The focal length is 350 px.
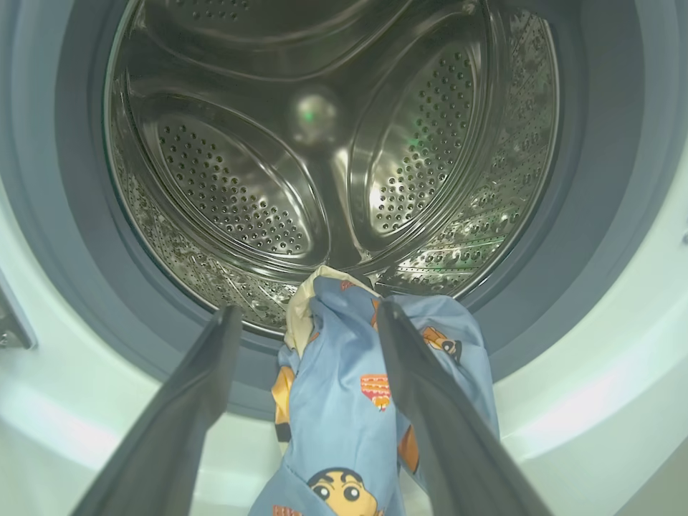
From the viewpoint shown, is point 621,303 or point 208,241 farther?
point 208,241

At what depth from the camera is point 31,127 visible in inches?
5.37

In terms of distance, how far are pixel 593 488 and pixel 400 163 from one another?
442 mm

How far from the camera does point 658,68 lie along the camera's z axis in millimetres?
169

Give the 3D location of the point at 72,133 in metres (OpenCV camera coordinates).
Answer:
(-0.124, -0.057, 0.152)

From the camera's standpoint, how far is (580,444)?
244 millimetres

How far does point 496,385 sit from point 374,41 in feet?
1.412

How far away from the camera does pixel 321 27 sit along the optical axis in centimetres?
44.8

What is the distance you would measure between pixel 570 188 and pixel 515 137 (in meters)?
0.264

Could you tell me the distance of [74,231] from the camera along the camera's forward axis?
16.0cm

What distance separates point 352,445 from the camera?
184mm

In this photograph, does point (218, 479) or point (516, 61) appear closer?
point (218, 479)

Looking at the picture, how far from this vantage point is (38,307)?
175 mm

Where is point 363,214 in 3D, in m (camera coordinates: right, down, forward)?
(0.029, -0.069, 0.571)

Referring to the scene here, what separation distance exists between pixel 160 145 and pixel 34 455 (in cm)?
40.9

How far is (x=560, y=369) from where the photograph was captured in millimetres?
240

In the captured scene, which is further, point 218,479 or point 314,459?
point 218,479

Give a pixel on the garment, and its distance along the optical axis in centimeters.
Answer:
(355, 386), 20.2 centimeters
